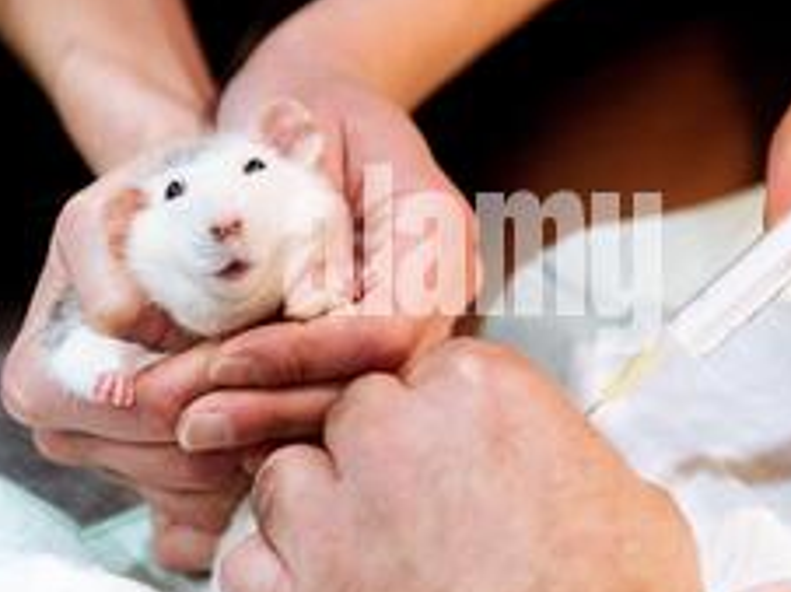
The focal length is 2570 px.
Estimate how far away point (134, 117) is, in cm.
68.1
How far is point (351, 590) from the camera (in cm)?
57.9
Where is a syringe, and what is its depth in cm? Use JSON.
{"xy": [768, 264], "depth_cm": 63.7}
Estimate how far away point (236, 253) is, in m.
0.57
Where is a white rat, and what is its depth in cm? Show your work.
Location: (218, 246)
Opposite edges: (61, 380), (323, 148)
Apparent size = sqrt((323 - 61)**2 + (380 - 148)**2) = 350 px
Real size ~ 8.0 cm
Depth = focal length * real size / apparent size = 2570 * 8.0 / 350 = 58.7 cm
